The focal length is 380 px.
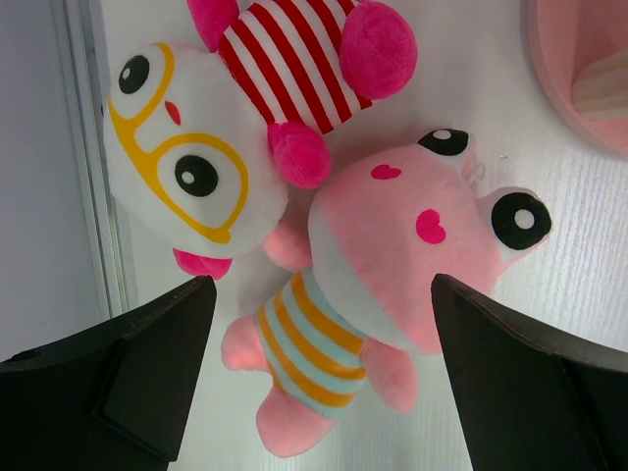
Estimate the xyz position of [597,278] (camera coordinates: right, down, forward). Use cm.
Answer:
(17.5, 2.6, 23.9)

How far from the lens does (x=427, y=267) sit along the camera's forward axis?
17.3 cm

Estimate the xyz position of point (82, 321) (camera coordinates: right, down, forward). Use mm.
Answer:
(-217, 78, 348)

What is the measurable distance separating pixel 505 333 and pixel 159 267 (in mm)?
267

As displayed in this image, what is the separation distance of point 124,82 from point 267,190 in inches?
3.51

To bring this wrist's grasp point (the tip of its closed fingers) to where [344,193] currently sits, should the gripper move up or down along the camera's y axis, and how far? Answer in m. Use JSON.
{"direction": "up", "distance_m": 0.040}

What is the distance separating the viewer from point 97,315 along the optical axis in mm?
358

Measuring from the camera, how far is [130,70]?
7.51 inches

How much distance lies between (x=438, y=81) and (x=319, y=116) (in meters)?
0.09

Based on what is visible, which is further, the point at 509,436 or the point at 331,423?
the point at 331,423

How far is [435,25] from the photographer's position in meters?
0.22

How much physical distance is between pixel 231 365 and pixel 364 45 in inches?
7.76

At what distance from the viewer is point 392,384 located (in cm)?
19.9

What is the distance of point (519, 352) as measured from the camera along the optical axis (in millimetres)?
81

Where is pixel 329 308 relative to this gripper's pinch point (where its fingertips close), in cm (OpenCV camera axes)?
(0.5, 2.0, 5.8)

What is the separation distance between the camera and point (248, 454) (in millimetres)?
323

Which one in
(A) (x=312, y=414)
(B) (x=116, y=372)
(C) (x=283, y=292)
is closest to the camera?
(B) (x=116, y=372)

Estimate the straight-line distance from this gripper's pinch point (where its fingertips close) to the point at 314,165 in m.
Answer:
0.07

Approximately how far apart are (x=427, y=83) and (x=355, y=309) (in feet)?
0.47

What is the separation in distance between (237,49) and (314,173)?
0.07 m

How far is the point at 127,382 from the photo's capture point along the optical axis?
3.36 inches

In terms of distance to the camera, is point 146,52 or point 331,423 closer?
point 146,52

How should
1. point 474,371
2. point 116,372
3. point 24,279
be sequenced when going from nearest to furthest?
1. point 116,372
2. point 474,371
3. point 24,279

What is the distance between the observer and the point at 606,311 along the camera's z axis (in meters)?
0.24

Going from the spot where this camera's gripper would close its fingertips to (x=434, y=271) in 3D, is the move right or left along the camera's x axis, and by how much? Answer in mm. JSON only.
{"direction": "right", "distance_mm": 51}

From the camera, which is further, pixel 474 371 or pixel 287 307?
pixel 287 307

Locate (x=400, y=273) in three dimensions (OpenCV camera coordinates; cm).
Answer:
(3.7, 1.7, 17.4)
